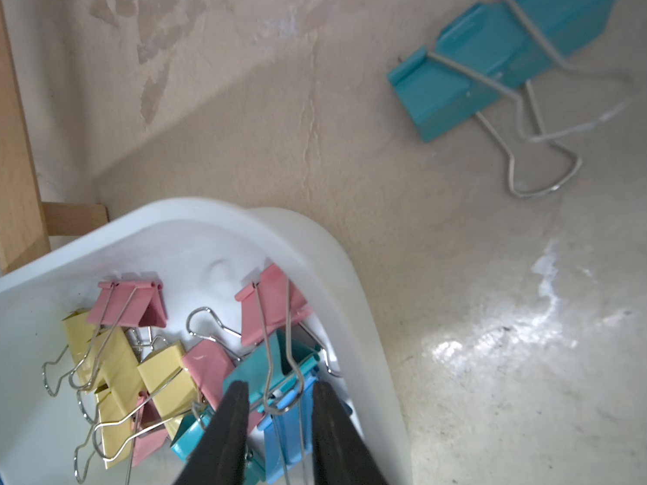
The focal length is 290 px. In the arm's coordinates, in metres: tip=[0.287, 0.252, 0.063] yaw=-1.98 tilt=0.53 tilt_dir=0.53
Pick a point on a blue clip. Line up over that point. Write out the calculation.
Blue clip: at (506, 40)
Going straight down, the gripper lands at: (328, 330)
Gap right in the image ≈ 0.054 m
Gap up in the image ≈ 0.103 m
Image right, in the arm's axes = (cos(yaw), sin(yaw)) = (cos(-1.98), sin(-1.98)) = (-0.398, -0.917)
Image up, in the arm's axes = (-sin(yaw), cos(yaw)) = (0.917, -0.398)
Move = gap right × image right + gap up × image up = 0.054 × (-0.398, -0.917) + 0.103 × (0.917, -0.398) = (0.073, -0.091) m
New position = tip + move = (0.287, 0.252) + (0.073, -0.091) = (0.360, 0.161) m
Length of the move = √(0.073² + (-0.091)²) = 0.117 m
Lined up to begin with (within 0.02 m)? 0.117 ≥ 0.02, so no
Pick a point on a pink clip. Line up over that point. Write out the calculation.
Pink clip: at (145, 314)
Going straight down, the gripper lands at: (328, 330)
Gap right in the image ≈ -0.109 m
Gap up in the image ≈ -0.008 m (as if seen from straight overhead; perspective puts the point's pixel above the landing spot)
Image right, in the arm's axes = (cos(yaw), sin(yaw)) = (cos(-1.98), sin(-1.98)) = (-0.398, -0.917)
Image up, in the arm's axes = (-sin(yaw), cos(yaw)) = (0.917, -0.398)
Move = gap right × image right + gap up × image up = -0.109 × (-0.398, -0.917) + (-0.008) × (0.917, -0.398) = (0.036, 0.103) m
New position = tip + move = (0.287, 0.252) + (0.036, 0.103) = (0.323, 0.355) m
Length of the move = √(0.036² + 0.103²) = 0.109 m
Lined up to begin with (within 0.02 m)? 0.109 ≥ 0.02, so no
